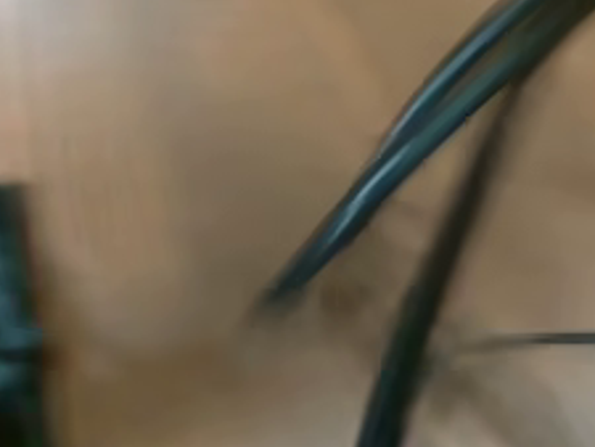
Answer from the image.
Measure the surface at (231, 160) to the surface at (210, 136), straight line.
approx 20 mm
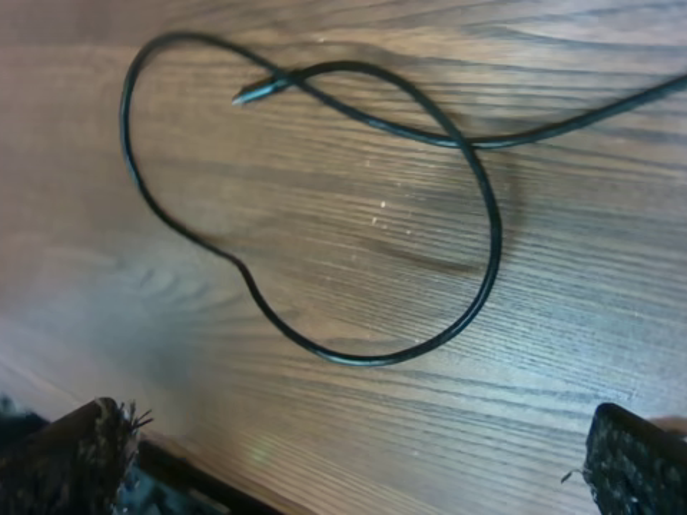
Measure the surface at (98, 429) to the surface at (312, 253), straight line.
approx 206 mm
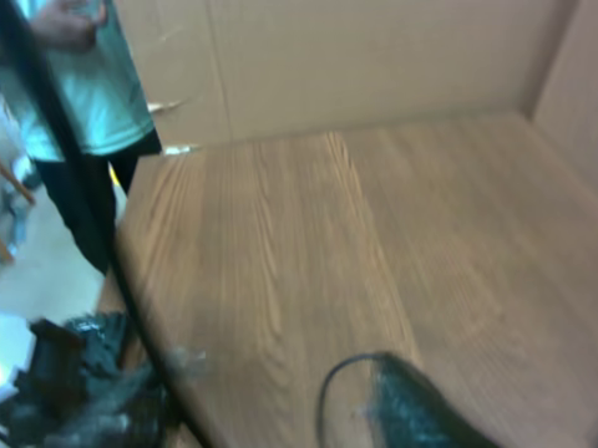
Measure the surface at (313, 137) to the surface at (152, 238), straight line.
approx 395 mm
